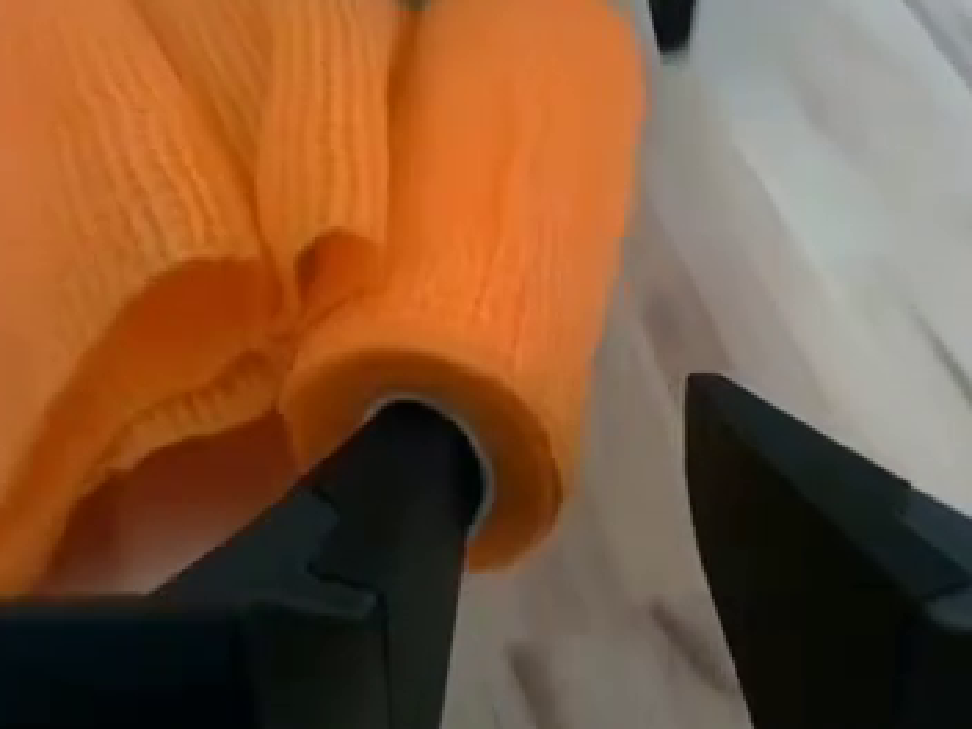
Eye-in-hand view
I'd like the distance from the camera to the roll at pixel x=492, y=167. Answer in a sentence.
From the lens, the roll at pixel x=492, y=167 is about 4.2 inches away.

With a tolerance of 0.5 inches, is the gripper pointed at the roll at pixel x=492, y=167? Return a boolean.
False

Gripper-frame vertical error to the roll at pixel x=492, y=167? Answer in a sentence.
In the gripper's frame, the vertical correction needed to align with the roll at pixel x=492, y=167 is 1.1 inches up.

